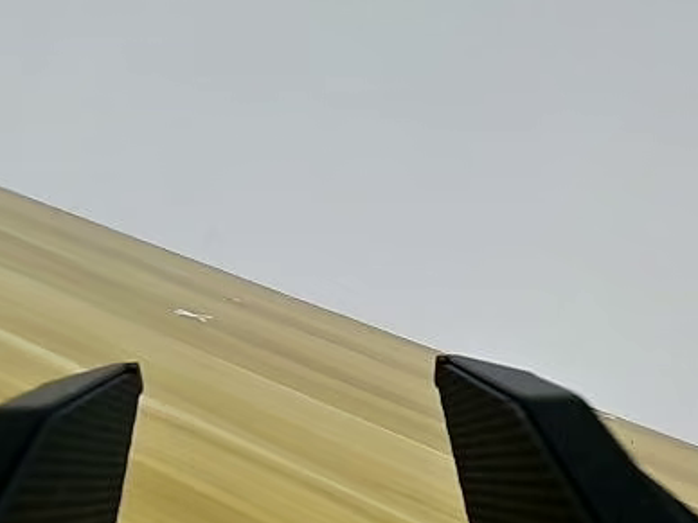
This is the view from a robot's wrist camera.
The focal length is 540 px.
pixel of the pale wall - <364, 45>
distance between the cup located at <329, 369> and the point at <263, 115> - not in this picture
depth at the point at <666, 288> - 21 inches
